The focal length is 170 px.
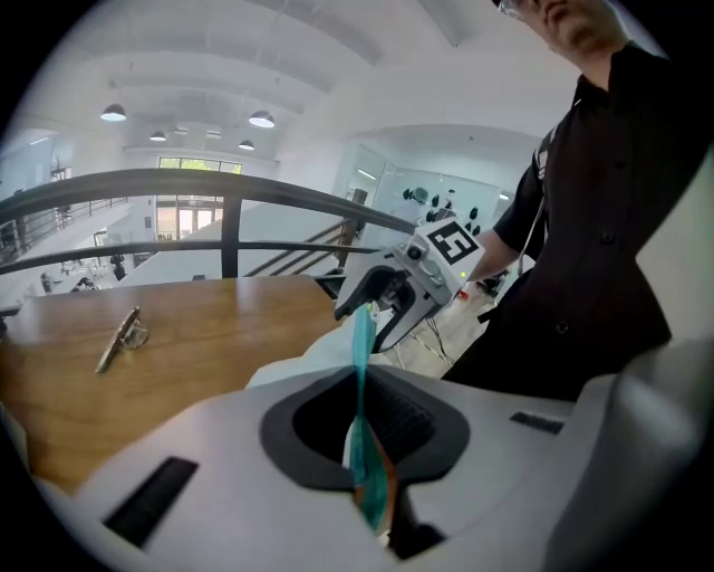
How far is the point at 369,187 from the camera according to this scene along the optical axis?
368.1cm

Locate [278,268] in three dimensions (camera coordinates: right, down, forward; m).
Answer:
(-1.041, -0.187, 2.096)

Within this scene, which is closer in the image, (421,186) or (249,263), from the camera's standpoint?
(249,263)

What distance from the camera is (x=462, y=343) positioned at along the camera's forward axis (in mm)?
1989

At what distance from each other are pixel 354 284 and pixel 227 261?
569mm

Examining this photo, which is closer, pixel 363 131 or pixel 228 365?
pixel 228 365

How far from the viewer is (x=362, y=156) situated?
3.101 m

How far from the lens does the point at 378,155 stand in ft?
10.663

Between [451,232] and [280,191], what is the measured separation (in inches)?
21.51

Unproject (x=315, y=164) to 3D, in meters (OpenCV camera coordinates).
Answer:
(-0.963, -2.710, 3.332)

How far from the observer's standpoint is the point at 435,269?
0.646 ft

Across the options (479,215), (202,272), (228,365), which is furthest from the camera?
(479,215)

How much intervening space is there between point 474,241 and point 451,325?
2591 millimetres

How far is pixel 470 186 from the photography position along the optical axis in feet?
8.886

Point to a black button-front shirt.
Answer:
(608,222)

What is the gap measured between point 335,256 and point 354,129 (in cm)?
217.9

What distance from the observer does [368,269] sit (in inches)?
8.20

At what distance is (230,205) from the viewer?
438mm
